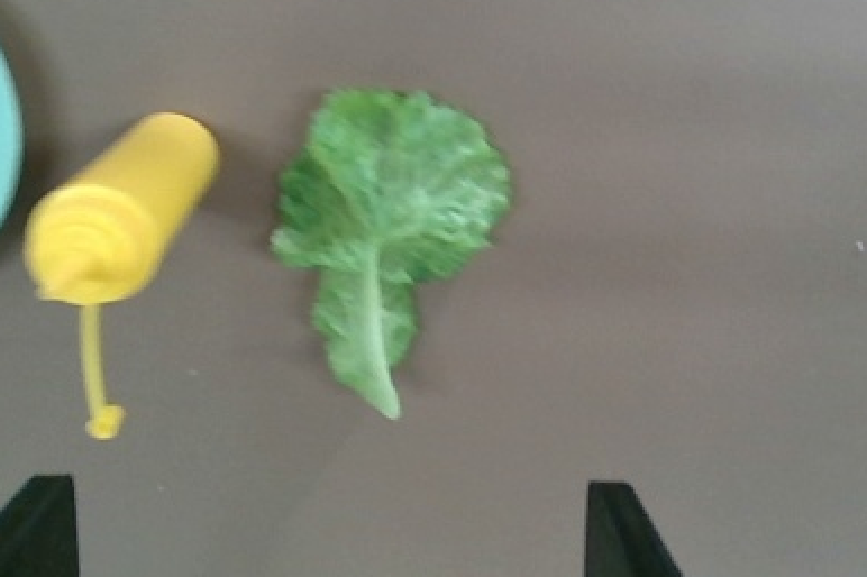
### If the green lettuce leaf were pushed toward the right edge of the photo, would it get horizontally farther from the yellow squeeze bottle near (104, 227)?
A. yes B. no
A.

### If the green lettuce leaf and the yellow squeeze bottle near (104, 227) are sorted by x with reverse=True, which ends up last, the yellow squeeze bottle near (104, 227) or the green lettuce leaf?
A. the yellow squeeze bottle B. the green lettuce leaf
A.

